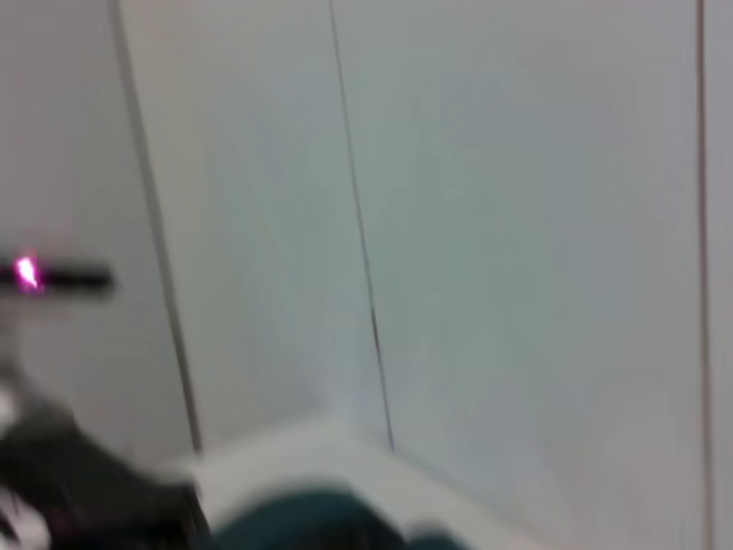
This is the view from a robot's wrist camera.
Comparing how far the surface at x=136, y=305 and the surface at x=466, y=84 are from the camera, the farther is the surface at x=136, y=305.
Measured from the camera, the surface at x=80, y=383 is 142.4 centimeters away.
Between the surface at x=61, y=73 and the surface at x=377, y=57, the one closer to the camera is the surface at x=377, y=57.
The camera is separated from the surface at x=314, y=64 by 72.2 centimeters.
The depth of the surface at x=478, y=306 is 61.0 centimeters.
